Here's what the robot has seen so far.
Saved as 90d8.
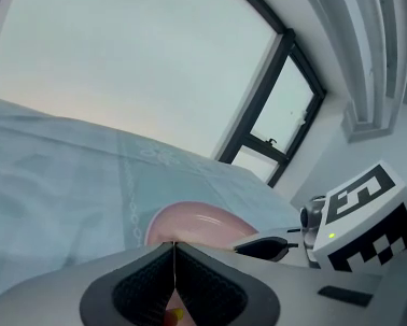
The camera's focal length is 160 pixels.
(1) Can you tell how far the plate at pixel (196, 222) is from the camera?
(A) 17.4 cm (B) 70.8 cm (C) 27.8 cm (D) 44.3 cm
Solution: C
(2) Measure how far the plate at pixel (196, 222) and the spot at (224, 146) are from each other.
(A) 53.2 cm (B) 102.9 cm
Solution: B
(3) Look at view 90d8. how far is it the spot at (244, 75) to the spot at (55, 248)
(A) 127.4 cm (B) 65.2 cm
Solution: A
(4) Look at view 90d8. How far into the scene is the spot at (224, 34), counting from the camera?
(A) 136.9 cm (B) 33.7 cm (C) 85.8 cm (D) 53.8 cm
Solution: C
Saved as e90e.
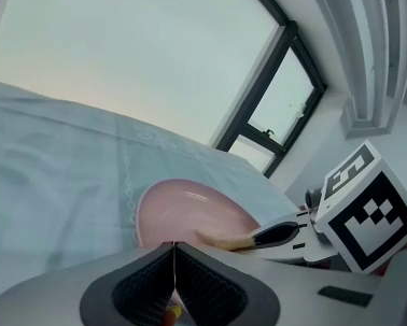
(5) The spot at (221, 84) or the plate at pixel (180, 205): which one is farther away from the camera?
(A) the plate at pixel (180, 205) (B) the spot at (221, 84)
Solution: B
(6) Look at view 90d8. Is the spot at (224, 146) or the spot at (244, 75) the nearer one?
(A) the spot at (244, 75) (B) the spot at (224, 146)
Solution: A
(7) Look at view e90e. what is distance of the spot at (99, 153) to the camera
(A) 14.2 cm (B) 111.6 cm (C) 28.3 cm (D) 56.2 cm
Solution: C
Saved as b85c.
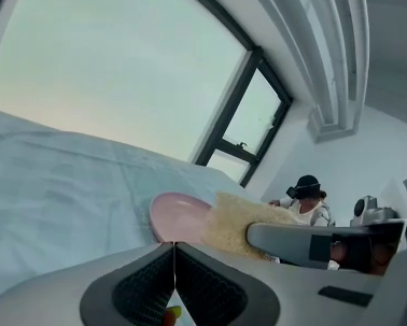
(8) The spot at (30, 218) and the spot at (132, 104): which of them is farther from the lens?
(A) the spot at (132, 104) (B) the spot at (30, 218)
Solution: A
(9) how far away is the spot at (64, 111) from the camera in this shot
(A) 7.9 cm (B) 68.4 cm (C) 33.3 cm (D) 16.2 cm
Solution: B
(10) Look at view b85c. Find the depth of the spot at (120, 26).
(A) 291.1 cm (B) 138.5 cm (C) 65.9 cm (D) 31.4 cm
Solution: C
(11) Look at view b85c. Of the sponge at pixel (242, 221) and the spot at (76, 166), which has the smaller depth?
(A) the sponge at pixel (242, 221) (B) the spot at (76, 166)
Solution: A
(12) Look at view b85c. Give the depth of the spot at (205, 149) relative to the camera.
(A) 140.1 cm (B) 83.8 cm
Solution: A
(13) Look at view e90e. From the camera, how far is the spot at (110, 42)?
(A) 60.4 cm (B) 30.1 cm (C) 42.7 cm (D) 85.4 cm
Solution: A
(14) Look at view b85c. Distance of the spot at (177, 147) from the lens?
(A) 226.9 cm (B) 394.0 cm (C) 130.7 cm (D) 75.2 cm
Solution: C
